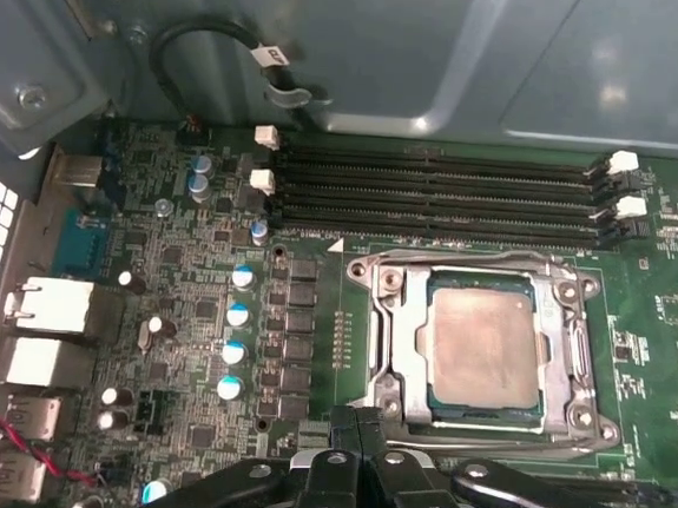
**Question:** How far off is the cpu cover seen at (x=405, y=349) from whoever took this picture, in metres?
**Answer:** That's 0.174 metres.

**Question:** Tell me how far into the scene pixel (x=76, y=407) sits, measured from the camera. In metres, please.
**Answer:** About 0.161 metres.

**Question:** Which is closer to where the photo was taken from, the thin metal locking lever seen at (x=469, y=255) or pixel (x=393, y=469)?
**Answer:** That's pixel (x=393, y=469).

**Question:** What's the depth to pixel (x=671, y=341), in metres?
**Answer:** Roughly 0.188 metres.

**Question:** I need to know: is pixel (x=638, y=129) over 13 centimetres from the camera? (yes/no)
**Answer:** yes

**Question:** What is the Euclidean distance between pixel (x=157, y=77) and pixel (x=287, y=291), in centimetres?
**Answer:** 9.2 centimetres or so.

